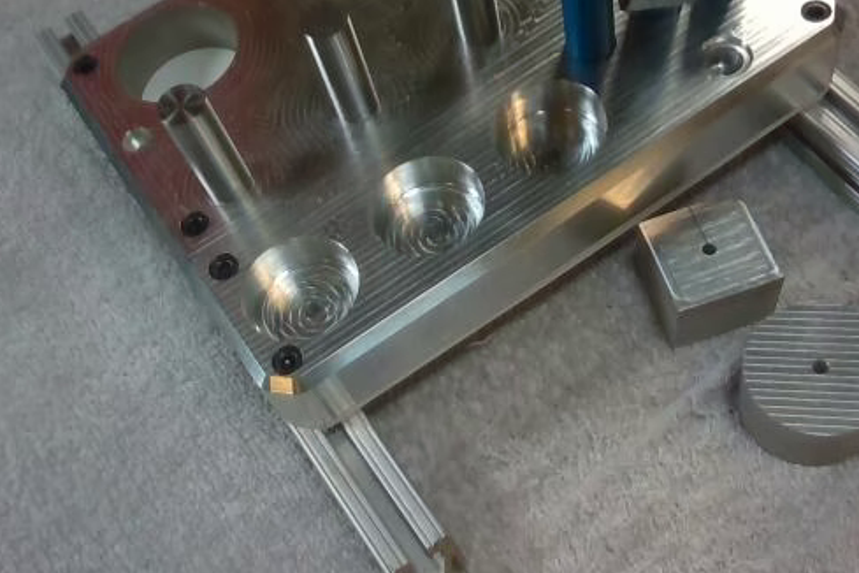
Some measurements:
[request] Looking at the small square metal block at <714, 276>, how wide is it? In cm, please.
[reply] Around 4.4 centimeters, I'd say.
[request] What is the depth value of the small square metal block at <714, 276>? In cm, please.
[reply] Depth: 37.5 centimeters.
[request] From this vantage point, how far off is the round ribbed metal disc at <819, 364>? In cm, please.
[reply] Roughly 35.6 centimeters from the viewpoint.
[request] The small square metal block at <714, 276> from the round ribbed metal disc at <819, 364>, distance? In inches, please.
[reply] It comes to 1.9 inches.
